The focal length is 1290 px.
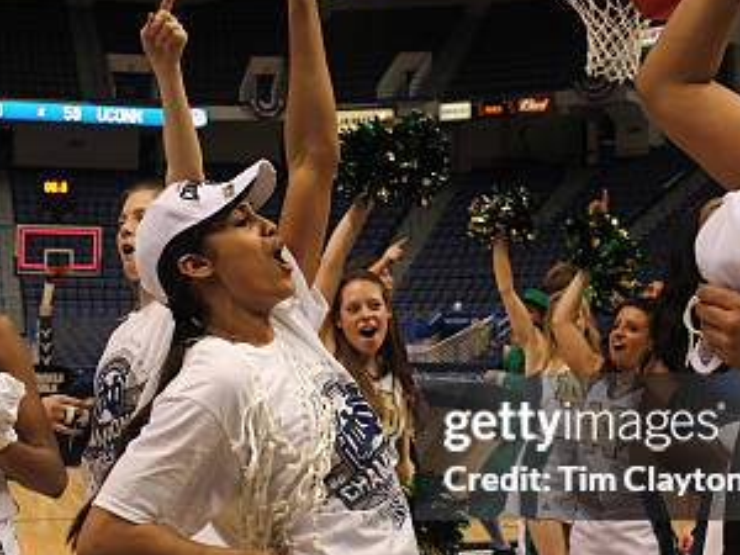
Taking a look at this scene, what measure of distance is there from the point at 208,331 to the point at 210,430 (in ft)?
0.97

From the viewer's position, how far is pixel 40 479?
301 centimetres

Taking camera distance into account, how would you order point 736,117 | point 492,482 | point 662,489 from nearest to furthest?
point 736,117 → point 492,482 → point 662,489

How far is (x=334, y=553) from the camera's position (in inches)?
85.2

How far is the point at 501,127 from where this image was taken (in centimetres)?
2645

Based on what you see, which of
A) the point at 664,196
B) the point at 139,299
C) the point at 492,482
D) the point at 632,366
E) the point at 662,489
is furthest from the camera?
the point at 664,196

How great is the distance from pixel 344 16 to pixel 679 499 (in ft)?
82.3

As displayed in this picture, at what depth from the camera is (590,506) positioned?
12.2 feet

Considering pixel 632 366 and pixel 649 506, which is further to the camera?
pixel 632 366

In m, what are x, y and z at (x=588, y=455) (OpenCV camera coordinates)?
(0.42, 0.34, 2.53)

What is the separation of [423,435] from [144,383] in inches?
55.7

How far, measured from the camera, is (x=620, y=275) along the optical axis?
233 inches

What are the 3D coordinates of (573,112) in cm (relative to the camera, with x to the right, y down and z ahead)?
(393, -321, 2530)

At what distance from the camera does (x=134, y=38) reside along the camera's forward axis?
2695 centimetres

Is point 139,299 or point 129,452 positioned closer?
point 129,452

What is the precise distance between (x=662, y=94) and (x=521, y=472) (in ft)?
2.40

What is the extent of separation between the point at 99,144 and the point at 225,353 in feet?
84.5

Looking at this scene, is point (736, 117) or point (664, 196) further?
point (664, 196)

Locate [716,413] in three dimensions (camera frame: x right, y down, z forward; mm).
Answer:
(577, 227, 2197)

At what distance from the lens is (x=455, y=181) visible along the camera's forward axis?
26221mm

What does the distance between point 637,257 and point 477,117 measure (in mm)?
18304

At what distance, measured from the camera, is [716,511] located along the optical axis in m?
2.58

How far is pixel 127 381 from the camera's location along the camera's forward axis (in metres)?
3.29
